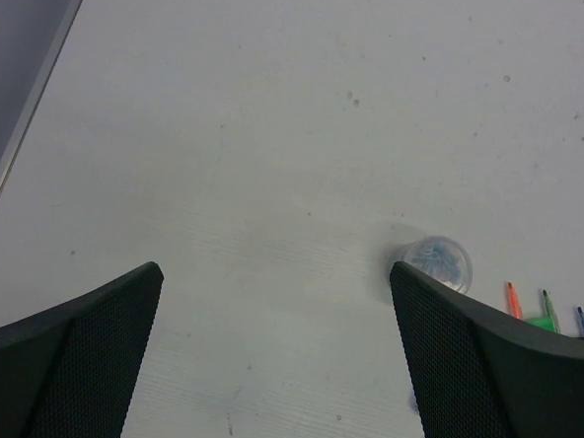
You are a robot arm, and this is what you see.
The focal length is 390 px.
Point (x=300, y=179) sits 0.388 m from the camera.
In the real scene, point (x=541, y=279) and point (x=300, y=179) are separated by 0.267 m, point to point.
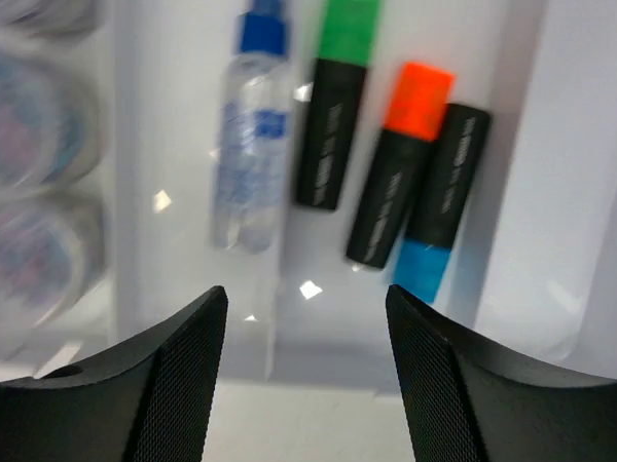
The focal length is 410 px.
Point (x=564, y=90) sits 0.212 m from the camera.
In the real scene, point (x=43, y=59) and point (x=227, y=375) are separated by 0.183 m, point to point.
